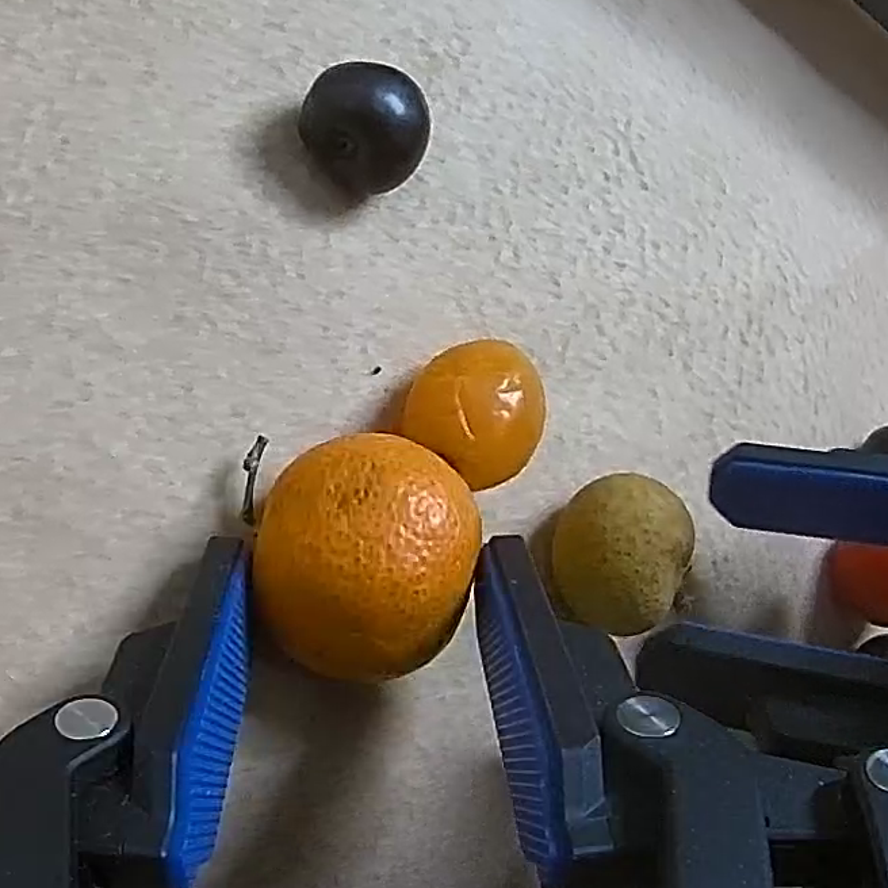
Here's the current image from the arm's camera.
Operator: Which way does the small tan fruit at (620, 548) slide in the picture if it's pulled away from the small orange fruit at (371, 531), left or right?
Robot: Right.
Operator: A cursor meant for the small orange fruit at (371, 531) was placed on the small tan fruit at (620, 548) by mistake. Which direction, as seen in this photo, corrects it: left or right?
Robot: Left.
